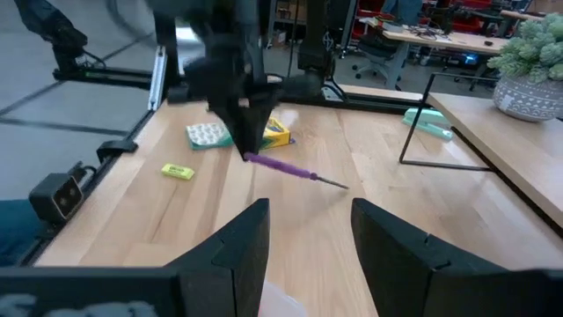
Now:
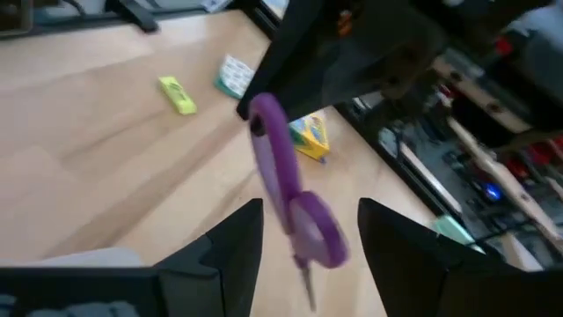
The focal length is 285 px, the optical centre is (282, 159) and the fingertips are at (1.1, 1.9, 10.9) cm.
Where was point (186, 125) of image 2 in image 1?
[195, 183]
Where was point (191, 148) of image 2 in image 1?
[207, 192]
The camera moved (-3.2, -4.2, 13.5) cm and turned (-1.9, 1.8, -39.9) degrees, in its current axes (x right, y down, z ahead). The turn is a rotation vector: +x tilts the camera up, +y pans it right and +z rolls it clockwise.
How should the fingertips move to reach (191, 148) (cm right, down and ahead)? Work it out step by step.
In image 1: (207, 192)
Lens distortion: small
Without the rotation = (207, 192) rotated by (1.9, -1.8, 39.9) degrees = (197, 124)
Parallax in y = 124 - 148 = -24 px
Pixels from centre = 124 - 159 = -35 px
Depth = (focal length * move down - pixels from centre * move ahead) / parallax = (285 * (-4.2) - (-35) * 13.5) / (-24) = (-1197 - (-472.5)) / (-24) = -724.5 / (-24) = 30.2 cm
Right of the camera = (x - centre x) * depth / focal length = (191 - 282) * 30.2 / 285 = -9.6 cm
Down from the camera = (y - centre y) * depth / focal length = (148 - 159) * 30.2 / 285 = -1.2 cm
Offset = (right, down, depth) - fingertips = (-9.6, -1.2, 30.2) - (1.1, 1.9, 10.9) = (-10.7, -3.1, 19.3) cm
If I closed now, would that point be between the fingertips? no
